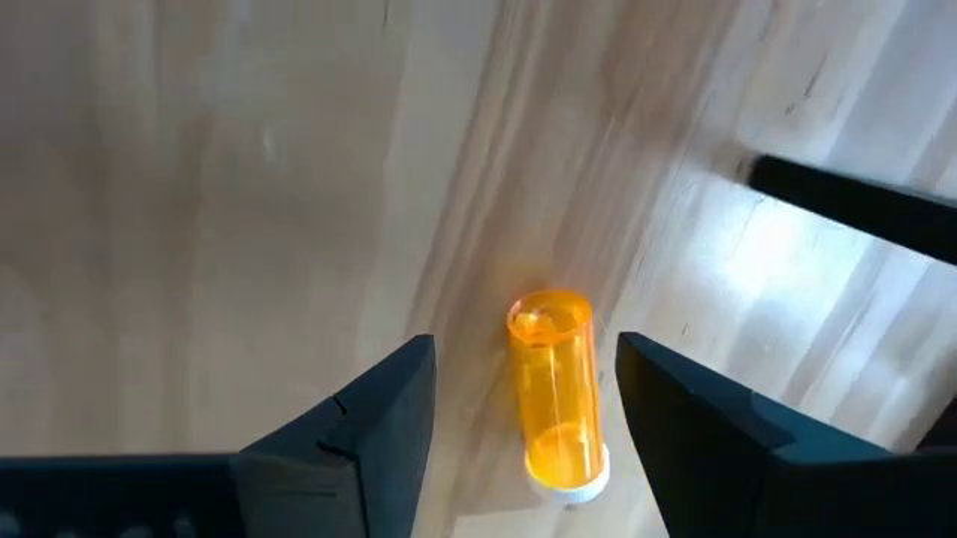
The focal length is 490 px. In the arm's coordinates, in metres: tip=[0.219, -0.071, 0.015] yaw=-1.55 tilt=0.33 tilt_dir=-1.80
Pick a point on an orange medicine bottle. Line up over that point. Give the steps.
Orange medicine bottle: at (549, 316)
Going straight down, the gripper lands at: (492, 291)
Offset right in the picture ≈ 0.015 m
Offset up in the picture ≈ -0.007 m
Picture right, in the arm's axes = (cos(yaw), sin(yaw)) = (cos(-1.55), sin(-1.55)) = (0.021, -1.000)
Picture up, in the arm's axes = (-sin(yaw), cos(yaw)) = (1.000, 0.021)
Move = offset right × picture right + offset up × picture up = 0.015 × (0.021, -1.000) + (-0.007) × (1.000, 0.021) = (-0.007, -0.015) m
Target = tip + move = (0.219, -0.071) + (-0.007, -0.015) = (0.212, -0.086) m
Length of the move = √((-0.007)² + (-0.015)²) = 0.017 m
Lined up already (within 0.02 m)? 0.017 < 0.02, so yes
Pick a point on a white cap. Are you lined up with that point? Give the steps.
White cap: at (570, 495)
Going straight down, the gripper lands at: (492, 291)
Offset right in the picture ≈ 0.019 m
Offset up in the picture ≈ -0.062 m
Picture right, in the arm's axes = (cos(yaw), sin(yaw)) = (cos(-1.55), sin(-1.55)) = (0.021, -1.000)
Picture up, in the arm's axes = (-sin(yaw), cos(yaw)) = (1.000, 0.021)
Move = offset right × picture right + offset up × picture up = 0.019 × (0.021, -1.000) + (-0.062) × (1.000, 0.021) = (-0.062, -0.020) m
Target = tip + move = (0.219, -0.071) + (-0.062, -0.020) = (0.157, -0.091) m
Length of the move = √((-0.062)² + (-0.020)²) = 0.065 m
Lined up (within 0.02 m)? 0.065 ≥ 0.02, so no
